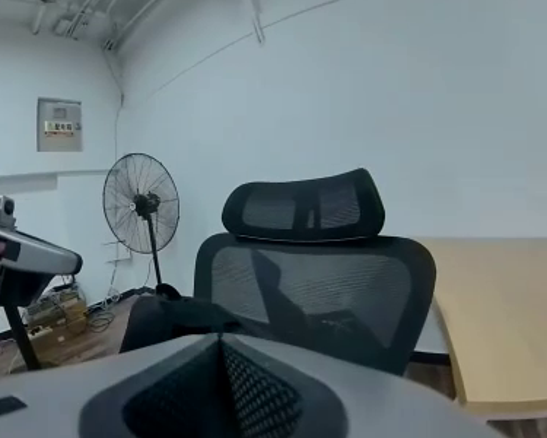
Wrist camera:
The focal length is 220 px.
**Question:** How far does the camera sit from the point at (204, 281)? (in m) Roughly is fine. Tell me briefly.
**Answer:** The camera sees the point at (204, 281) at a depth of 0.5m.

**Question:** How far does the camera sit from the point at (175, 124)? (in m) Roughly is fine. Tell me briefly.
**Answer:** The camera sees the point at (175, 124) at a depth of 1.7m.

**Question:** How far does the camera sit from the point at (363, 120)? (in m) Roughly is fine. Tell me briefly.
**Answer:** The camera sees the point at (363, 120) at a depth of 1.1m.

**Question:** How far does the camera sit from the point at (204, 225)? (in m) Roughly is fine. Tell me briefly.
**Answer:** The camera sees the point at (204, 225) at a depth of 1.7m.

**Question:** How far does the camera sit from the point at (309, 114)? (in m) Roughly is fine. Tell me briefly.
**Answer:** The camera sees the point at (309, 114) at a depth of 1.2m.

**Question:** How far does the camera sit from the point at (228, 64)? (in m) Roughly is fine. Tell me briefly.
**Answer:** The camera sees the point at (228, 64) at a depth of 1.4m.

**Question:** How far is the point at (363, 120) from the point at (204, 225)? (in m) Roughly is fine. Tell me briefly.
**Answer:** The direct distance between the point at (363, 120) and the point at (204, 225) works out to 1.3m.

**Question:** Guess how far the point at (44, 124) is from the lens. (in m) Roughly is fine. Tell me briefly.
**Answer:** The z-distance from the camera to the point at (44, 124) is 1.3m.

